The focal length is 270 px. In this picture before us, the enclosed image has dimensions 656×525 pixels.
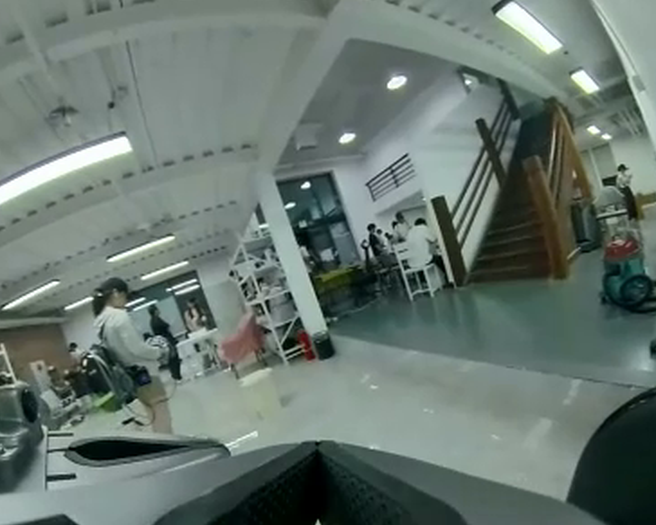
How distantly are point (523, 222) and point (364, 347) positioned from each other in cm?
303.1

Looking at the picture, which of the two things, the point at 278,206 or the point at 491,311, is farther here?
the point at 278,206

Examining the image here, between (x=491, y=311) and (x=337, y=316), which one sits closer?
(x=491, y=311)

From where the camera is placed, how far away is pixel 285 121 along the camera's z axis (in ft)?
8.87

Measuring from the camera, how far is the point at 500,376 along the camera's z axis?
1.36m

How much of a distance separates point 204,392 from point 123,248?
2927mm

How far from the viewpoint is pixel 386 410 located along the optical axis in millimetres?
1786

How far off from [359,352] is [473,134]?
4.43m

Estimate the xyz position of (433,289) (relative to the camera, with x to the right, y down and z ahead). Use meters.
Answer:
(1.549, 0.369, 3.863)

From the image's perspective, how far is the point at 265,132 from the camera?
3.12 metres

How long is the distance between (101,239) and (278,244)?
3108 mm

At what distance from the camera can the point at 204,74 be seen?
6.439 ft

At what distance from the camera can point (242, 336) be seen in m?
4.07

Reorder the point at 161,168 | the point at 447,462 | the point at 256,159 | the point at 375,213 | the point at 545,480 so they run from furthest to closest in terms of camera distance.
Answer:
1. the point at 375,213
2. the point at 256,159
3. the point at 161,168
4. the point at 447,462
5. the point at 545,480

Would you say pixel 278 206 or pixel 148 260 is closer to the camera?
pixel 278 206

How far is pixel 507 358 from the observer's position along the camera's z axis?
1.42 metres

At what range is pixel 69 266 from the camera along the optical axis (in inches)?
147.17

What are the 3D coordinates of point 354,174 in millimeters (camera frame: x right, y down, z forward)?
(677, -2312, 7098)

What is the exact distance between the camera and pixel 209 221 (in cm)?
486.1

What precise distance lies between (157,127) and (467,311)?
3508mm

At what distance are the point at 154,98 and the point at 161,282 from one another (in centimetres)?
398.9

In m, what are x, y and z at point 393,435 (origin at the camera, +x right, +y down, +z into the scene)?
(0.424, 1.072, 1.473)

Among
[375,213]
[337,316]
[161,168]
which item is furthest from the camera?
[375,213]
